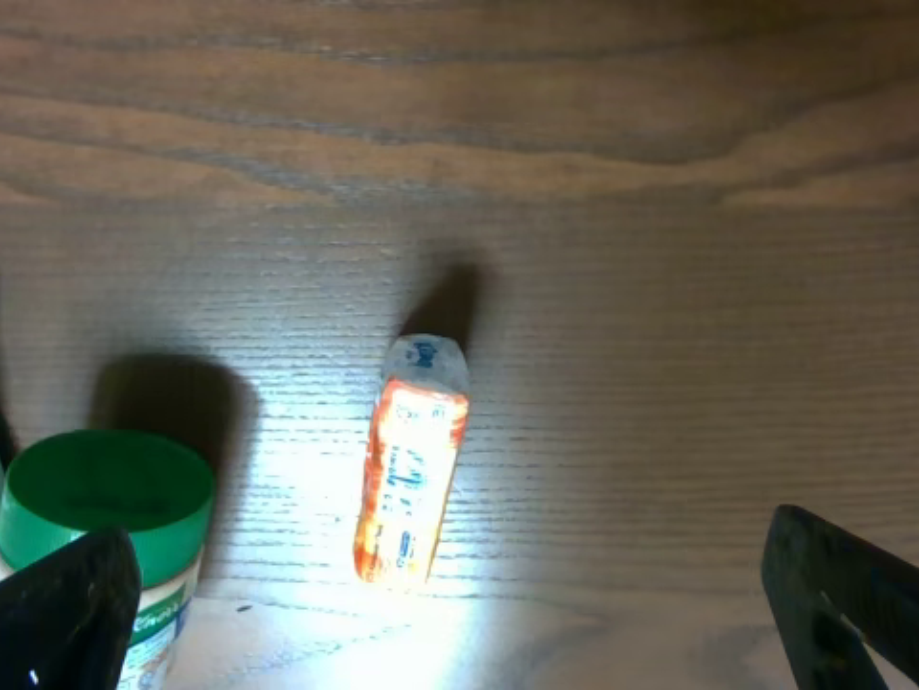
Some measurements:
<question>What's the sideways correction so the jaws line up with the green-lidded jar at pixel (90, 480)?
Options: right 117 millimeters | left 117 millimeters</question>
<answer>left 117 millimeters</answer>
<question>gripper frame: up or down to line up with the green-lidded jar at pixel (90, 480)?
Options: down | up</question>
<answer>down</answer>
